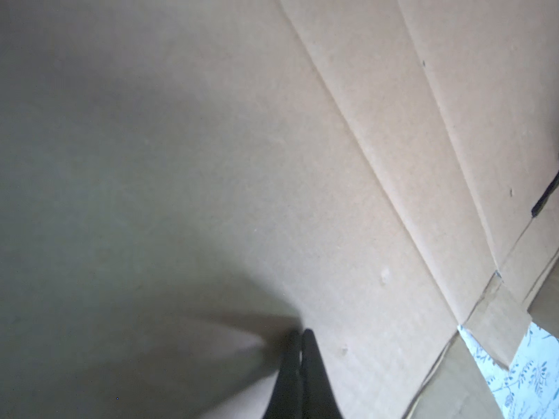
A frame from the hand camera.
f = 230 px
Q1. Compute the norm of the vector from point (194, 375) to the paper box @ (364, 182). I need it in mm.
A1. Straight line: 94 millimeters.

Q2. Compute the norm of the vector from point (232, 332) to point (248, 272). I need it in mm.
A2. Straight line: 22 millimeters.

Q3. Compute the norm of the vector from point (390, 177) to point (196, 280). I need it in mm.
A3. Straight line: 88 millimeters.

